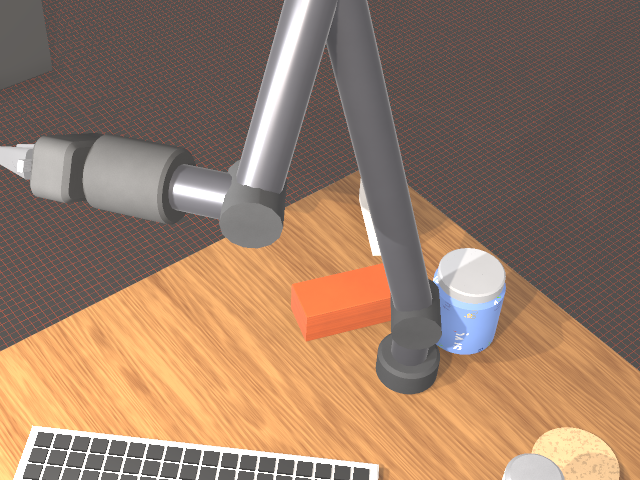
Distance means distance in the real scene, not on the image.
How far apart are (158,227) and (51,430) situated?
122.9 centimetres

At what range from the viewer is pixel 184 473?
103.3 centimetres

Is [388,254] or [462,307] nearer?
[388,254]

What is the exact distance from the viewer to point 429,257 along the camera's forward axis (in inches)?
50.65

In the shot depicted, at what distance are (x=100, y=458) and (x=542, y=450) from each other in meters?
0.454

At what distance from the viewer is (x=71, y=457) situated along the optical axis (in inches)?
40.94

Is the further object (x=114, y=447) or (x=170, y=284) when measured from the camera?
(x=170, y=284)

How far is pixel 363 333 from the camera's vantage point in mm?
1194

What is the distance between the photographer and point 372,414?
111.4cm

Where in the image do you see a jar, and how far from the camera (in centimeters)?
[469, 299], 111.1 centimeters

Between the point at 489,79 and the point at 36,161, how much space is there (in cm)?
199.5

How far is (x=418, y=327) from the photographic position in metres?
1.061

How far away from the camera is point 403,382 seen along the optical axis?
43.98 inches

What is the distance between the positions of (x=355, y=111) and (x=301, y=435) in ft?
1.247

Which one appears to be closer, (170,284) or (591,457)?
(591,457)

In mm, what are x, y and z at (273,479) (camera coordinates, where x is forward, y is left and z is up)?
(1036, 46, -238)

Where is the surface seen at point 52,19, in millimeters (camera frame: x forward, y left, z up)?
(2825, 726, 599)

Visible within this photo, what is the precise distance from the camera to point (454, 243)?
1.306 meters
